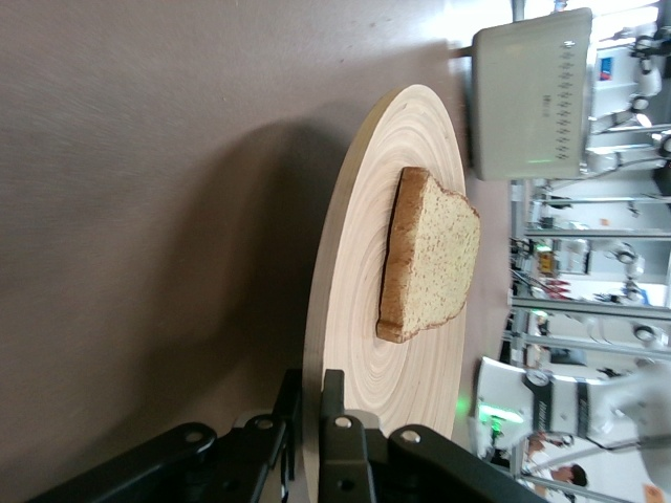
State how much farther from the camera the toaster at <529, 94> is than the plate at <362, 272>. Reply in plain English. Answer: The extra depth of the toaster at <529, 94> over the plate at <362, 272> is 38 centimetres.
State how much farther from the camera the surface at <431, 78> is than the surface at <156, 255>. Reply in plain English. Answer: The extra depth of the surface at <431, 78> over the surface at <156, 255> is 33 centimetres.
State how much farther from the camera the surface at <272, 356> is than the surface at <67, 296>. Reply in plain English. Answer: The extra depth of the surface at <272, 356> over the surface at <67, 296> is 10 centimetres.
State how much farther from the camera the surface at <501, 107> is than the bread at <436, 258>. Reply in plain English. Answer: The extra depth of the surface at <501, 107> over the bread at <436, 258> is 35 centimetres.
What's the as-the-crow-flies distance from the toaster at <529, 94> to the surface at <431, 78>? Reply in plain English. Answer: The toaster at <529, 94> and the surface at <431, 78> sit about 22 centimetres from each other.
